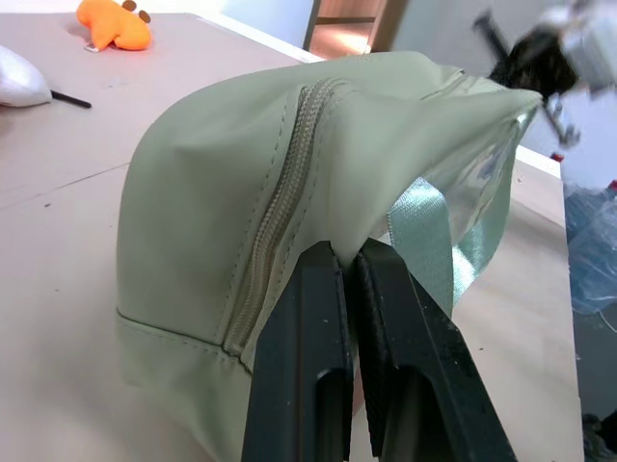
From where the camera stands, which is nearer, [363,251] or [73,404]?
[363,251]

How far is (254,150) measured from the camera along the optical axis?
105 mm

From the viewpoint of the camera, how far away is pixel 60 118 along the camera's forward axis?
338 millimetres

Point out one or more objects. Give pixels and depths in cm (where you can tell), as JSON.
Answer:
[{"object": "zipper", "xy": [275, 217], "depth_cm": 10.9}, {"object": "orange plush toy", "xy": [114, 23], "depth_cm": 48.9}, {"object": "table", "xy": [58, 144]}, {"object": "green pouch", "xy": [223, 192], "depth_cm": 11.1}]

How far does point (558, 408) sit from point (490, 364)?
1.89 inches

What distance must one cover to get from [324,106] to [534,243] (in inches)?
15.50

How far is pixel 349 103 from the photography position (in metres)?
0.102

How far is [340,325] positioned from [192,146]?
7.3 cm

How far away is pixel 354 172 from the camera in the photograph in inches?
3.56

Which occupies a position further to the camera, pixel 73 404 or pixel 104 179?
pixel 104 179

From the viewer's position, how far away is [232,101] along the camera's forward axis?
11.7cm

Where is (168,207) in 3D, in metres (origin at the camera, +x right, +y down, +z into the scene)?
(-0.044, -0.008, 0.116)

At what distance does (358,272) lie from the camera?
0.079 m

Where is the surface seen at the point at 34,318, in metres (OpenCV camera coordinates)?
(-0.144, 0.045, 0.193)

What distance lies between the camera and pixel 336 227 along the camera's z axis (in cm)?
9.1

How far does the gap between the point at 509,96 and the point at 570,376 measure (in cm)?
23.2

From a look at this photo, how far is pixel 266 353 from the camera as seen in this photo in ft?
0.204

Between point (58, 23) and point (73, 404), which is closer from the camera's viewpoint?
point (73, 404)
